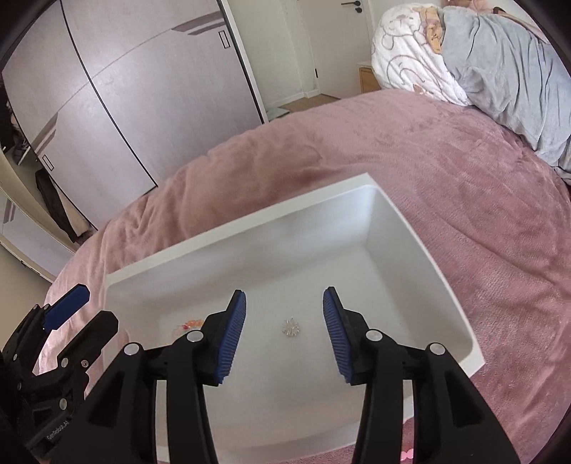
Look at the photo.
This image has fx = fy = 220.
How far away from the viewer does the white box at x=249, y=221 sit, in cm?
roughly 17.9 cm
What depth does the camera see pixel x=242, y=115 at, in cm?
roughly 139.8 cm
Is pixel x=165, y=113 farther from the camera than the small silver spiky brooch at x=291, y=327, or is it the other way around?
pixel x=165, y=113
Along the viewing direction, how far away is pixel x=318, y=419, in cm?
roughly 15.1 cm
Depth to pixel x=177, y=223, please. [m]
roughly 0.318 m
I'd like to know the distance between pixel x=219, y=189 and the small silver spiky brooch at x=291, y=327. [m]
roughly 0.233 m
